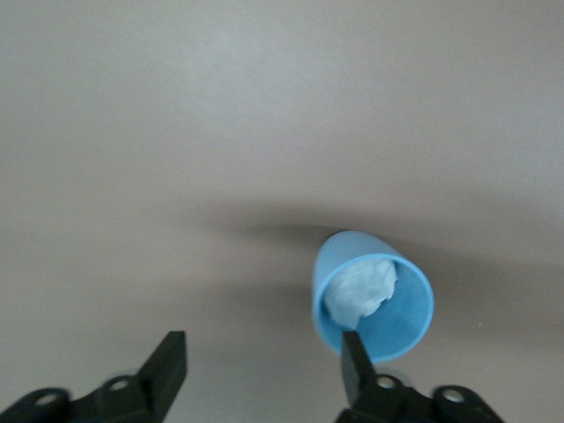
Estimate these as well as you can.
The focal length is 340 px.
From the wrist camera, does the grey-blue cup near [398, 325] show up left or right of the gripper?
Pretty sure it's right.
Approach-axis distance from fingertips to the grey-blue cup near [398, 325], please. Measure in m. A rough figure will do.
Roughly 0.09 m ahead of the tips.
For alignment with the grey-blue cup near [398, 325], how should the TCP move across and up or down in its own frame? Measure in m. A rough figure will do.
It's 0.10 m to the right and 0.03 m down.
